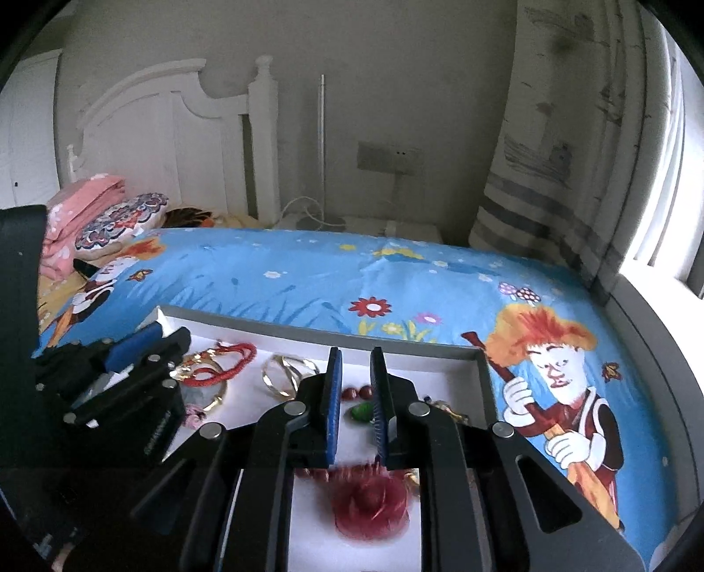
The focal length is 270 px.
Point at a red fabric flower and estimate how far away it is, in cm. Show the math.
Position in the image: (372, 306)
Endpoints: (348, 309), (390, 305)
Size in the image = √((390 - 348)² + (309 - 305)²) = 42 px
Actual size ≈ 4.4 cm
Depth = focal length × actual size / size in the image = 270 × 4.4 / 42 = 28.3 cm
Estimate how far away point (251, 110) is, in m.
0.666
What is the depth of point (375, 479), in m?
0.120
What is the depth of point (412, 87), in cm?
62.0
